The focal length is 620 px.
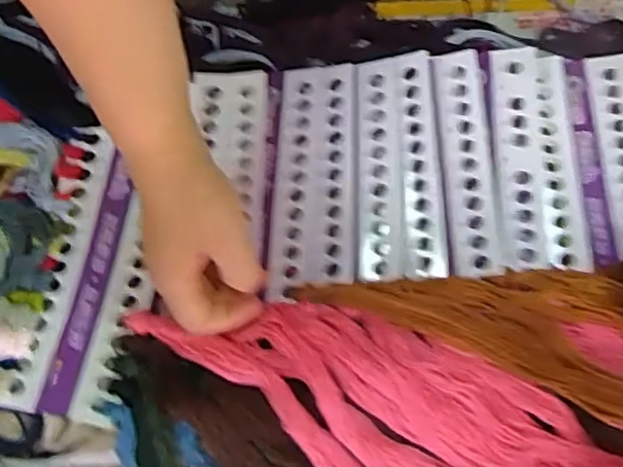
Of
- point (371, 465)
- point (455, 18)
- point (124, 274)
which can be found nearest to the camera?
point (371, 465)

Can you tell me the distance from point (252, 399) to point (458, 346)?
0.133 metres

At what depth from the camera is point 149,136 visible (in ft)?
1.112

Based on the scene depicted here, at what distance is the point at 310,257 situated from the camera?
0.438 m

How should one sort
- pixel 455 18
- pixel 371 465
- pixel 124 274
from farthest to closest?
1. pixel 455 18
2. pixel 124 274
3. pixel 371 465

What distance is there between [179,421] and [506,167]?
27.7cm

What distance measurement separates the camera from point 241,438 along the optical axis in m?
0.415

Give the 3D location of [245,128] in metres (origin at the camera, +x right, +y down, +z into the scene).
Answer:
(-0.049, -0.080, 0.458)

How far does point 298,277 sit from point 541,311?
0.160 meters

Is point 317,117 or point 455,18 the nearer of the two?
point 317,117

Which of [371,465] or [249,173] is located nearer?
[371,465]

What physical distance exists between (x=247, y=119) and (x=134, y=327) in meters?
0.165

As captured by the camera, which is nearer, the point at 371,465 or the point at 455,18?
the point at 371,465

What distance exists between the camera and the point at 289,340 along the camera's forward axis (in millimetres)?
402

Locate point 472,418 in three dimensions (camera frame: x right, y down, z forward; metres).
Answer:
(0.098, 0.109, 0.393)

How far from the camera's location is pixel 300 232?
44.2 cm

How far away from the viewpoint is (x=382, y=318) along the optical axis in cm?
40.8

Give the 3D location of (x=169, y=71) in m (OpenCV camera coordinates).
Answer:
(-0.080, -0.092, 0.343)

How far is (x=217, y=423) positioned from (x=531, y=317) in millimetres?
210

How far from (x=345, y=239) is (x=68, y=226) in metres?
0.199

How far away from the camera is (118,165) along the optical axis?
45.4 centimetres

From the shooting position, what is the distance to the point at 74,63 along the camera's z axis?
326mm

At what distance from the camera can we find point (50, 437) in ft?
1.441
